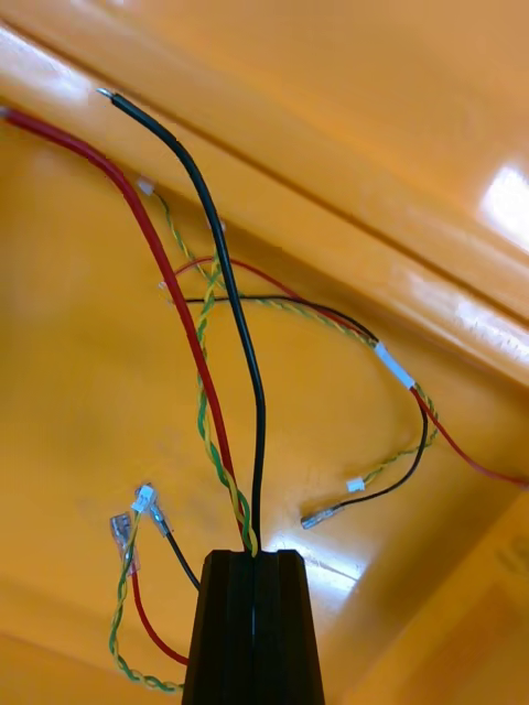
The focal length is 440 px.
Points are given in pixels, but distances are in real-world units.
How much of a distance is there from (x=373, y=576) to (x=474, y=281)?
184mm

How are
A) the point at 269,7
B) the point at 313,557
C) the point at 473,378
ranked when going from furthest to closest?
1. the point at 313,557
2. the point at 473,378
3. the point at 269,7

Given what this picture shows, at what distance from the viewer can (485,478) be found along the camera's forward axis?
0.219m

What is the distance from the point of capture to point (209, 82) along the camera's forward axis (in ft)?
0.356

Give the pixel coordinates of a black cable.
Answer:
[231,289]

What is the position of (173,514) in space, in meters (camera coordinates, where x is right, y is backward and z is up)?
(-0.042, -0.224, -0.084)

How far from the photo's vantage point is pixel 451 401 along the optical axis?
204 millimetres

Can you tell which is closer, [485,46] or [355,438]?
[485,46]

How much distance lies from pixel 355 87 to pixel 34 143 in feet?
0.414

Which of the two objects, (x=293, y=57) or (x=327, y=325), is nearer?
(x=293, y=57)

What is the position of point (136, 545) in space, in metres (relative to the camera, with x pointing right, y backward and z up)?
(-0.063, -0.230, -0.103)

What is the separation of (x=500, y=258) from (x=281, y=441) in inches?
4.97

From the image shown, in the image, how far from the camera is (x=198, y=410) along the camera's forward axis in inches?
8.08

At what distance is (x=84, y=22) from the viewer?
10.3 centimetres

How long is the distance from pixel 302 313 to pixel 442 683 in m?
0.201

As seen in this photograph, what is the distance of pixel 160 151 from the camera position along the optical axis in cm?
11.2

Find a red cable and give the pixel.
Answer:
(154, 253)

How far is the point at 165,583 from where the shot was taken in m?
0.238

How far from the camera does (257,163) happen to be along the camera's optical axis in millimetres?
114
